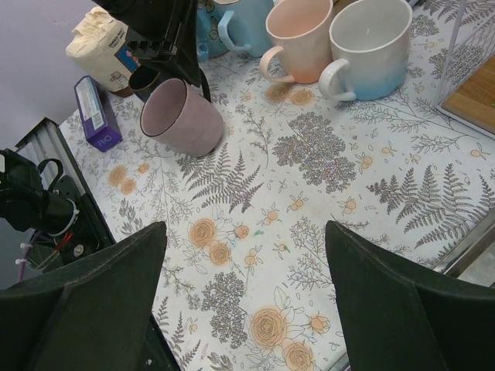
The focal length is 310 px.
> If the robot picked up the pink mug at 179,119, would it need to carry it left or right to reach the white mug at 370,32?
Right.
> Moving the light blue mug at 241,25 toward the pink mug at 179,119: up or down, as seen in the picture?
Down.
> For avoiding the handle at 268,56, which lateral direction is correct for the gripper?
Left.
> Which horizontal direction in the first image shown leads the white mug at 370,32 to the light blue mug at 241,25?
Left.
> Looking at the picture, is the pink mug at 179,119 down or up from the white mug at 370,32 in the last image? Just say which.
Down.
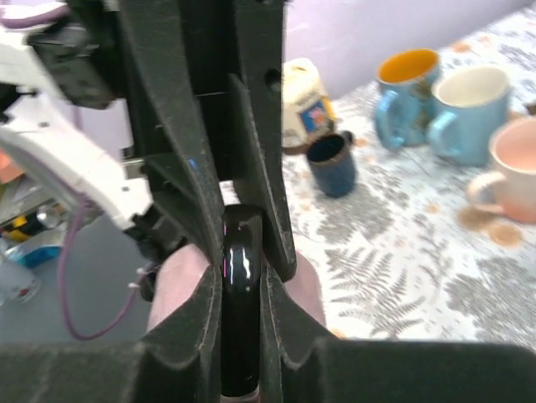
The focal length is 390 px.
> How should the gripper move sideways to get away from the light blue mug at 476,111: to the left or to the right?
Left.
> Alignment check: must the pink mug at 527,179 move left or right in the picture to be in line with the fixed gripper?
Left.
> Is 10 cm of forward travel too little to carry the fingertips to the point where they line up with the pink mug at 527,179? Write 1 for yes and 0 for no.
1
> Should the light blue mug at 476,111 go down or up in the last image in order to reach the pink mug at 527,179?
Down.
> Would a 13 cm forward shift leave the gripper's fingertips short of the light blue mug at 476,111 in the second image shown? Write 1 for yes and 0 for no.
1
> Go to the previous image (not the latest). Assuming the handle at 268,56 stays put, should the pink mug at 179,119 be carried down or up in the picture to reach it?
Up.
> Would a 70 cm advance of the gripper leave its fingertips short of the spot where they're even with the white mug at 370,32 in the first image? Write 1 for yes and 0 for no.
0
